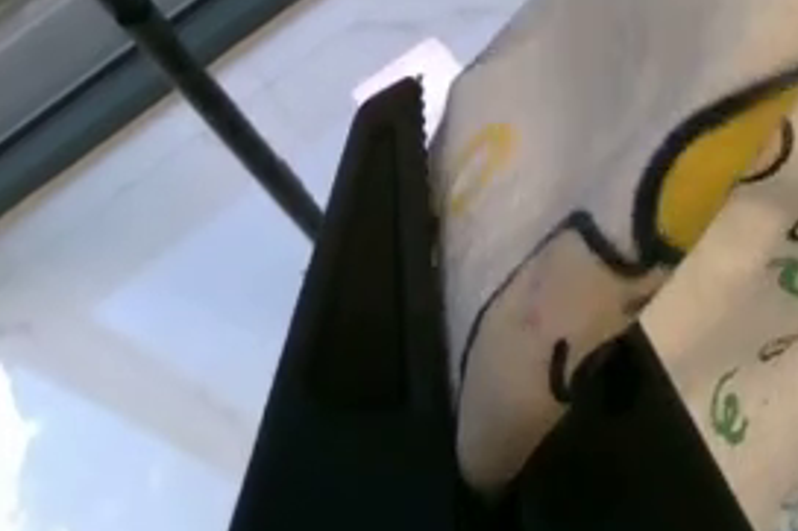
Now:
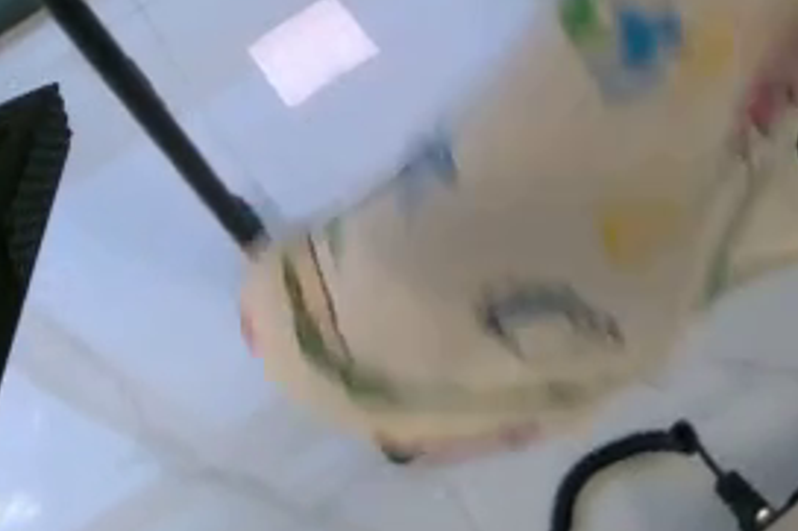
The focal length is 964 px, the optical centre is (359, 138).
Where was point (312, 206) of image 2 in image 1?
hidden
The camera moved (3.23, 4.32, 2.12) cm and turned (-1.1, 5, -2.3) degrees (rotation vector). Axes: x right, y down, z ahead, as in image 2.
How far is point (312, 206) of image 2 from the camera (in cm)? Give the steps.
Same point in image 1: hidden, so can't triangulate
Estimated depth ~ 122.9 cm
